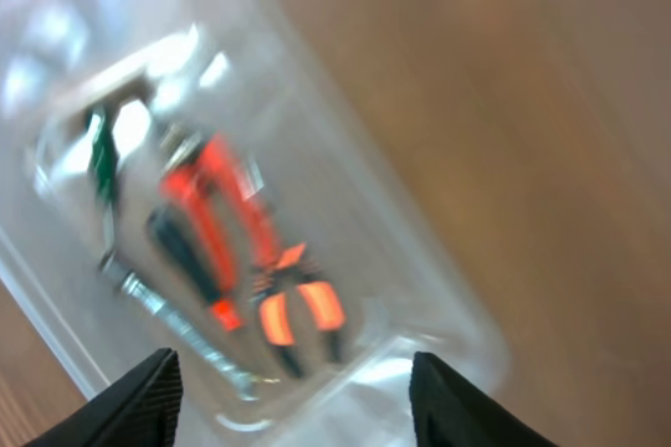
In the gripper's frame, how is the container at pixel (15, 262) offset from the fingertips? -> Measured from the fingertips in the gripper's frame, the container at pixel (15, 262) lies 20.1cm to the left, 7.3cm down and 17.3cm forward.
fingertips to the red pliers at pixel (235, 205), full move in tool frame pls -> It's 4.9cm to the left, 4.8cm down and 22.1cm forward in the gripper's frame.
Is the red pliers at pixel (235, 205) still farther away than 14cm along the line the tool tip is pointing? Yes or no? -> yes
